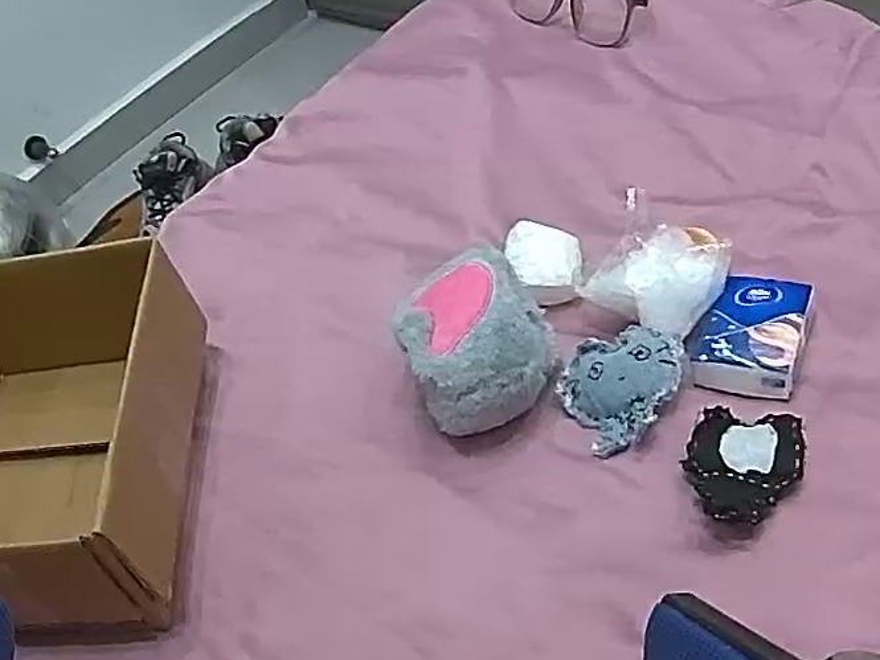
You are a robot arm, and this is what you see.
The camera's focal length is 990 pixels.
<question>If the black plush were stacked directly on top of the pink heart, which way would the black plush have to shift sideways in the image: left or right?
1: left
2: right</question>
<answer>1</answer>
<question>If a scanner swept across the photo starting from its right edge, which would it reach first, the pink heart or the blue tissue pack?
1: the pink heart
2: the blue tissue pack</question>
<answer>2</answer>
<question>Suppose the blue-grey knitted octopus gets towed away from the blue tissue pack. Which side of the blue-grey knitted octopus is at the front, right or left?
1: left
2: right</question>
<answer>1</answer>
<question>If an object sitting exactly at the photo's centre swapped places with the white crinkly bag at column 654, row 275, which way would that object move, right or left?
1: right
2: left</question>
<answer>1</answer>
